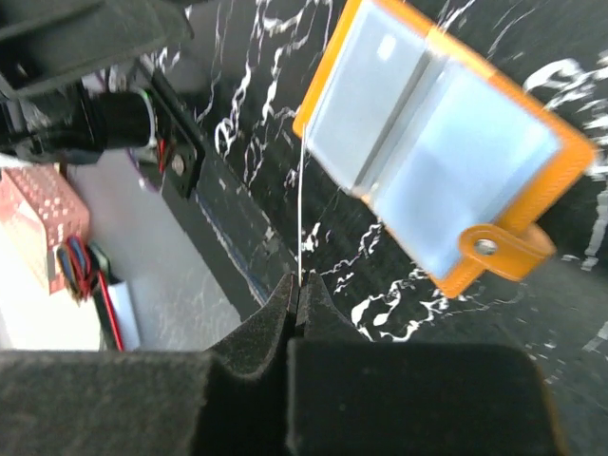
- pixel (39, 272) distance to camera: 80.1 cm
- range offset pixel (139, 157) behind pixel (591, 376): 32.3 cm
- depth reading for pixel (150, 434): 3.0 cm
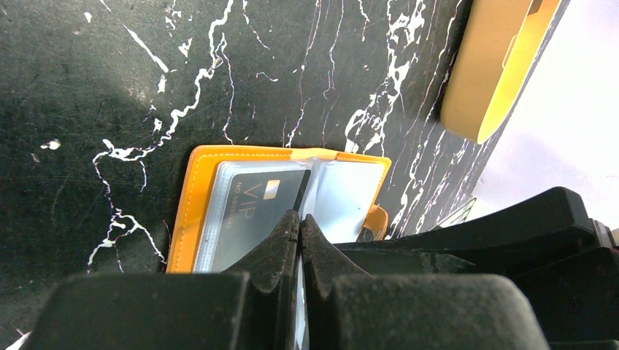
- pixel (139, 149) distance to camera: 11.5 cm
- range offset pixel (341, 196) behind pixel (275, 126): 5.8 cm
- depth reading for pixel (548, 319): 12.7 cm
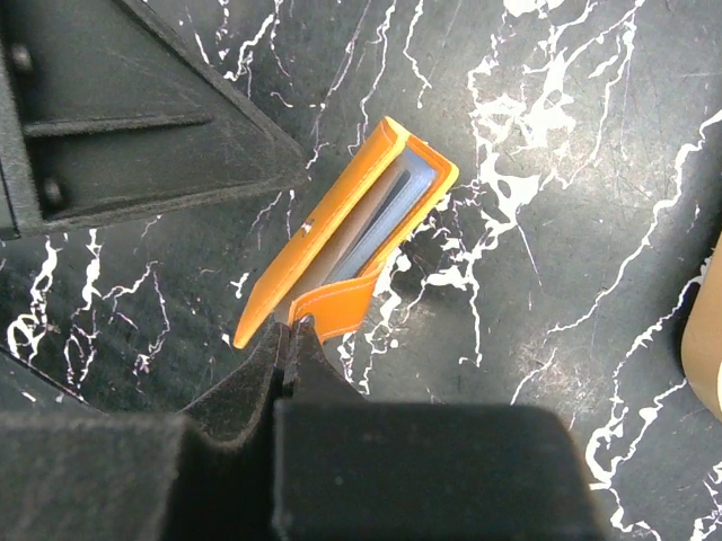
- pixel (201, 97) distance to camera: 13.2 cm
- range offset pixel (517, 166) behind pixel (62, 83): 12.1 cm
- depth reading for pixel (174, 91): 12.7 cm
